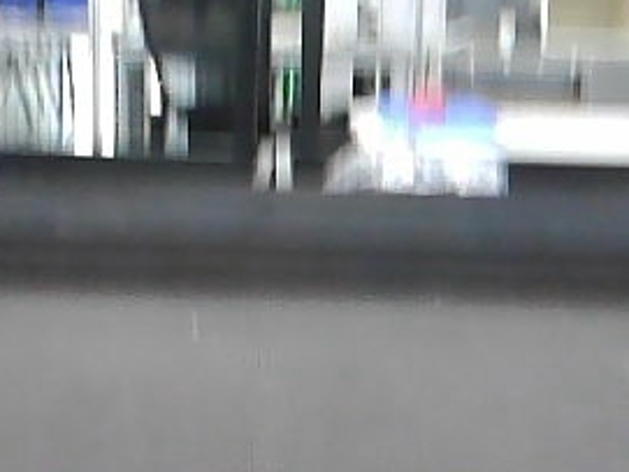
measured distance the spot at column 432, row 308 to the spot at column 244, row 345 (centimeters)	16.2
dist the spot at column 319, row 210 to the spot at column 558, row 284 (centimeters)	19.5
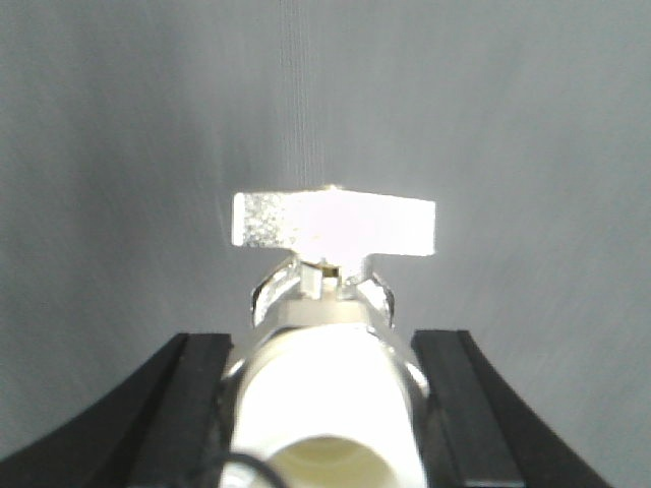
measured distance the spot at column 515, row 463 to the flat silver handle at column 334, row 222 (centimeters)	6.0
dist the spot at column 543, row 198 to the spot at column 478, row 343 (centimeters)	8.6
